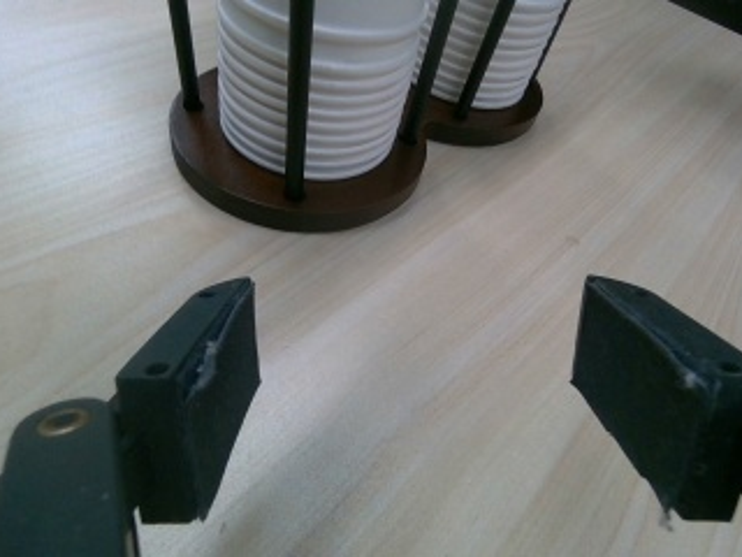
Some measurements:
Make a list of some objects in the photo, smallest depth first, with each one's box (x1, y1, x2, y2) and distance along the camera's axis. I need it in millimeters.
- white paper cup stack: [218, 0, 427, 181]; 158 mm
- brown wooden cup holder: [169, 0, 568, 232]; 184 mm
- white paper cup stack: [417, 0, 563, 109]; 224 mm

